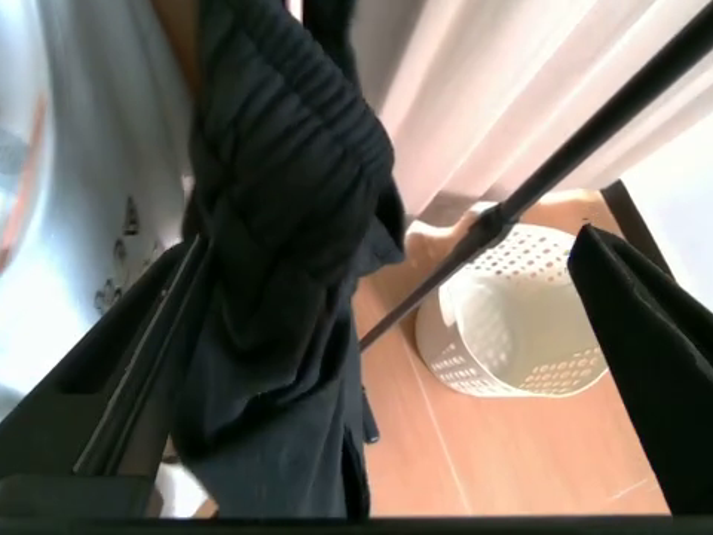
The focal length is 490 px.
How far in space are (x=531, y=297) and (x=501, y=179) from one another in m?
0.365

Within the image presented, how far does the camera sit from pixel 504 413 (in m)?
1.280

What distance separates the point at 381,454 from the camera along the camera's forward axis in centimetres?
119.0

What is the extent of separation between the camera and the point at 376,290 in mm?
1311

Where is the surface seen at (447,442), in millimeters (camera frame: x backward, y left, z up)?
(-1227, -236, -446)

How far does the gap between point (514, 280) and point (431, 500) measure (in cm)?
61.1

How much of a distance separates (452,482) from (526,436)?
242 millimetres

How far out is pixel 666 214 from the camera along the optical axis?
1373mm

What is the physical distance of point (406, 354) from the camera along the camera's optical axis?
51.31 inches

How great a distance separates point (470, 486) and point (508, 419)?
0.204m

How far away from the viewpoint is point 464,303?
134.2cm

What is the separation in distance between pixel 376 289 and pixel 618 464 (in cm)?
79.9

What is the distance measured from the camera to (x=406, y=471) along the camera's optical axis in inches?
46.59

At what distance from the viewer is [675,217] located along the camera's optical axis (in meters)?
1.350

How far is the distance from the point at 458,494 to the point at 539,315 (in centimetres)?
50.1

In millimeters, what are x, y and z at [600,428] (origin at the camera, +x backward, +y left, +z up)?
(-1305, -671, -442)

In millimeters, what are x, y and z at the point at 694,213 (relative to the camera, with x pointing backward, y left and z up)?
(-1291, -922, 148)

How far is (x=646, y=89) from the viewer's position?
23.6 centimetres
